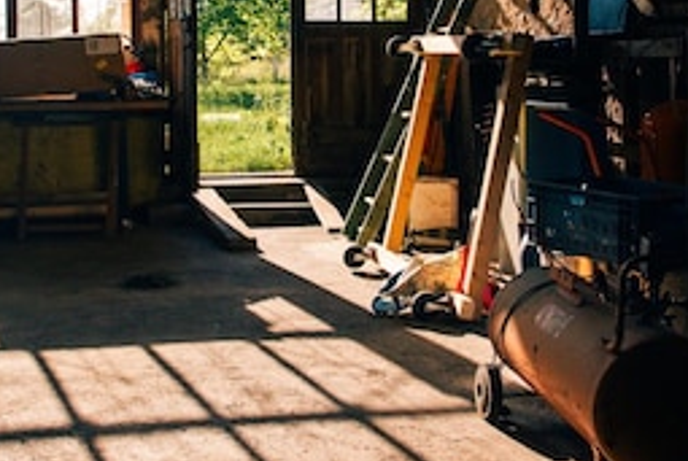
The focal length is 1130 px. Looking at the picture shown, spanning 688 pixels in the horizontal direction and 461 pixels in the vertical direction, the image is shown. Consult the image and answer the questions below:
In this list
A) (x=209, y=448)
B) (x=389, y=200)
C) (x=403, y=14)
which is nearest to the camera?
(x=209, y=448)

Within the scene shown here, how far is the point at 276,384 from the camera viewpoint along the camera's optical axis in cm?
463

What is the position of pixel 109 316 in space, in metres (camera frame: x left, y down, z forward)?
(1.20, 0.44, 5.77)

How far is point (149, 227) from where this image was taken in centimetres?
877

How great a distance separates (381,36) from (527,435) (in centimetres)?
619

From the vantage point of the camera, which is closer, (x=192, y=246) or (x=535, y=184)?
(x=535, y=184)

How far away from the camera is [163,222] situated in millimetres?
8893

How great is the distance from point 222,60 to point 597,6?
11.2 meters

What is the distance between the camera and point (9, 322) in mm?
5618

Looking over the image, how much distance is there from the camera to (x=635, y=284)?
418 cm

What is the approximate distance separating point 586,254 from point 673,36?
2277mm

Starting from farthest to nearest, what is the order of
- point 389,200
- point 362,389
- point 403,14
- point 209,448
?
1. point 403,14
2. point 389,200
3. point 362,389
4. point 209,448

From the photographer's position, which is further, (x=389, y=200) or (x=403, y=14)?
(x=403, y=14)

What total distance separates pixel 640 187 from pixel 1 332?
3.03m

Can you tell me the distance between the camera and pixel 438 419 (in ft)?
13.8

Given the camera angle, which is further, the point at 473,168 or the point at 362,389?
the point at 473,168

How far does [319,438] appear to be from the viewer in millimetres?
3987

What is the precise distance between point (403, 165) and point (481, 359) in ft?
7.47

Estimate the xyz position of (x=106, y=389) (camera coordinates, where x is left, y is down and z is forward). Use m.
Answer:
(0.94, 0.62, 4.49)

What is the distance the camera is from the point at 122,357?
4978 mm

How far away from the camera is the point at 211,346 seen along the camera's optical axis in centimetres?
520

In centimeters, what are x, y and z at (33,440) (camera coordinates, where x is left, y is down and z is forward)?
(106, 71, 388)

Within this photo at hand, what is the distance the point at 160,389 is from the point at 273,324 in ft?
3.97
